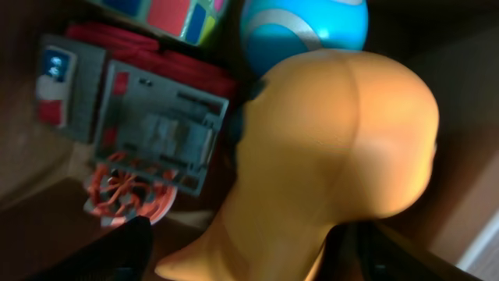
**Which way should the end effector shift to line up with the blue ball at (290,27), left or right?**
Right.

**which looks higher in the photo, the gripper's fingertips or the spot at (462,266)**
The gripper's fingertips.

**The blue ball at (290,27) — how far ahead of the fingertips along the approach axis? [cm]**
4.2cm.

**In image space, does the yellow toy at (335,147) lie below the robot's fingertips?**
No.

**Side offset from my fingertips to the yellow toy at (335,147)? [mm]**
Right: 27mm.

